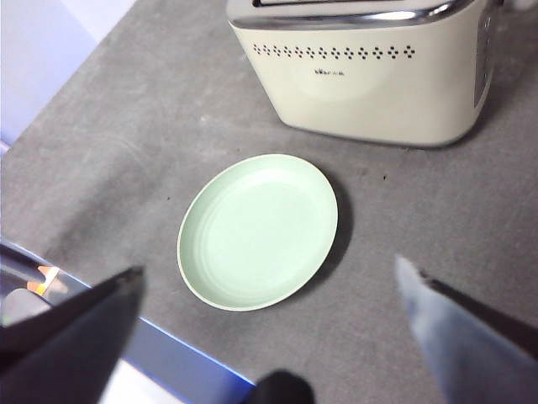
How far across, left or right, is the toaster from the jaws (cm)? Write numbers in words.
ten centimetres to the right
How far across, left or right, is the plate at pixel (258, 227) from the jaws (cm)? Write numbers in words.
two centimetres to the left
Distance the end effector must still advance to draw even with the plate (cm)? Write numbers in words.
twenty-nine centimetres
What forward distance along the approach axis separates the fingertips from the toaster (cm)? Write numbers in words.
twenty-five centimetres
